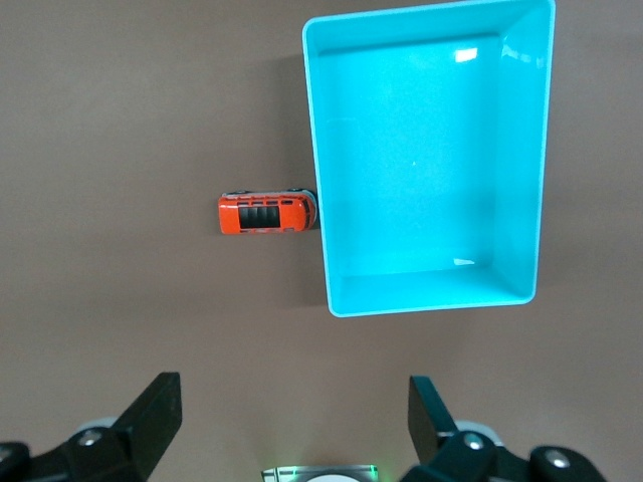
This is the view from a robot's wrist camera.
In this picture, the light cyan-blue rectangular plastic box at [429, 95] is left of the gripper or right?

Right.

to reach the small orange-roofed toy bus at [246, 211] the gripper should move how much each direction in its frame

Left 8.1cm, then up 6.1cm, then forward 32.3cm.

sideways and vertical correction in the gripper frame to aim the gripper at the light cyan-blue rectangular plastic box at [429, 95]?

Right 14.6cm, then up 20.4cm.

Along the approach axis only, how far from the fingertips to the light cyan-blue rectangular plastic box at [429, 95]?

34.4cm.

